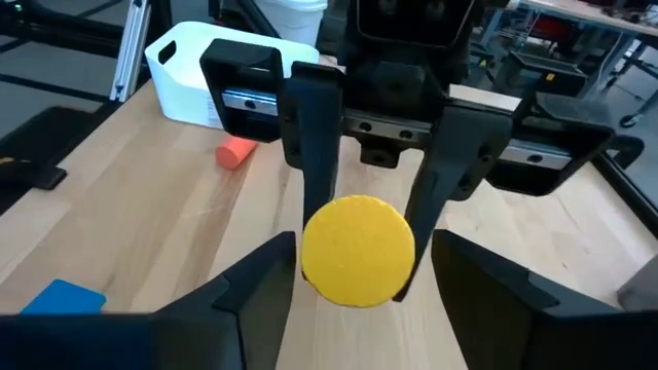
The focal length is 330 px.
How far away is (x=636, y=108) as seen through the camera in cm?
307.9

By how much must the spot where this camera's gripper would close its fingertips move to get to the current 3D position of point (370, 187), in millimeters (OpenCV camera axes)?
(39, -19, 298)

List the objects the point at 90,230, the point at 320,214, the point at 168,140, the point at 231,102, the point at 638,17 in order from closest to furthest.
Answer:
the point at 320,214, the point at 231,102, the point at 90,230, the point at 168,140, the point at 638,17

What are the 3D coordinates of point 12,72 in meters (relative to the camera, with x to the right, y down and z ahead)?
(-1.640, -0.597, 1.708)

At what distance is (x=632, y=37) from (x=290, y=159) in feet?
13.714

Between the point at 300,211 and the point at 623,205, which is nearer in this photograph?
the point at 300,211

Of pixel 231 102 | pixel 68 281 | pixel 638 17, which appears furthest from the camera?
pixel 638 17

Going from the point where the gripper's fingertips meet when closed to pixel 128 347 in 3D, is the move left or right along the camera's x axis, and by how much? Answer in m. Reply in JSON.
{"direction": "left", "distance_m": 0.033}

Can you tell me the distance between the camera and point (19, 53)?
184.1cm

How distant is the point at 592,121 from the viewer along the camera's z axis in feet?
0.438

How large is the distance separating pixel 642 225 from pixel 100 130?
71.8 cm

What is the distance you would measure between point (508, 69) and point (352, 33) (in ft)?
8.328

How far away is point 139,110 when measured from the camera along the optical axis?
0.424 meters

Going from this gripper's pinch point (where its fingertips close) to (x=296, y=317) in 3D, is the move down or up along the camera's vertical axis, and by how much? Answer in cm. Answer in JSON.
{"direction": "down", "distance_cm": 8.7}

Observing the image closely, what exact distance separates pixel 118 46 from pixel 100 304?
17.14 inches

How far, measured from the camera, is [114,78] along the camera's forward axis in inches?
17.78

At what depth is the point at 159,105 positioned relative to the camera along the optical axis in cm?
44.2

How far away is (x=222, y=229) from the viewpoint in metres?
0.318

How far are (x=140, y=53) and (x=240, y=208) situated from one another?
0.937 ft

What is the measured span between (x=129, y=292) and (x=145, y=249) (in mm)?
41

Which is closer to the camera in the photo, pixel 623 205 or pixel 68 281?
pixel 68 281

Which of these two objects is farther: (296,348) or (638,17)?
(638,17)

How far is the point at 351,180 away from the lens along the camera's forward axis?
16.14 inches

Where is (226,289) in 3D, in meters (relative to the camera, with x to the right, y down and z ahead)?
(-0.021, 0.020, 0.067)

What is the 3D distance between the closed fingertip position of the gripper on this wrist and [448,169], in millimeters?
53

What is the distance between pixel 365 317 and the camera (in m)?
0.283

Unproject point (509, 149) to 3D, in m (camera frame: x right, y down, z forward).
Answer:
(0.081, -0.017, 0.149)
